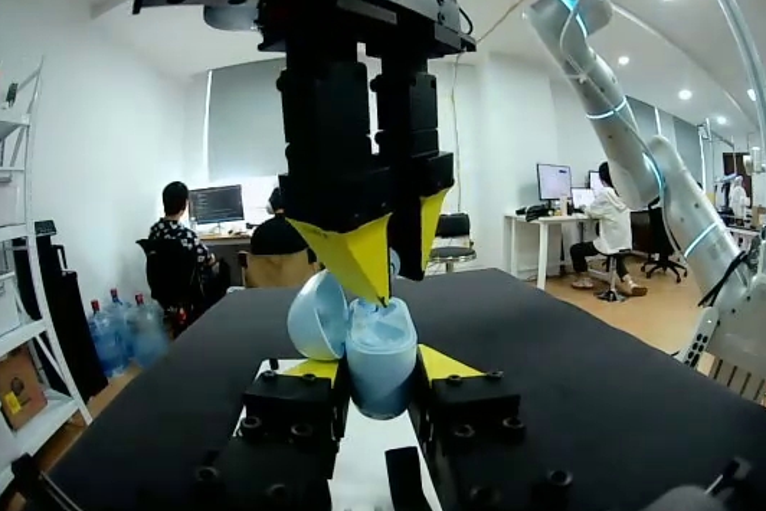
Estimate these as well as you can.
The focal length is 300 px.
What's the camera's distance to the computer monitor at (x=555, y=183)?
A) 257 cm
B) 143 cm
A
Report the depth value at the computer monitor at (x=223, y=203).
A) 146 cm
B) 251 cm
B
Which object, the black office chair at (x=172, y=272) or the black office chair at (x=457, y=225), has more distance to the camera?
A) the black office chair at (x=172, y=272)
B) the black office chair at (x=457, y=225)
B
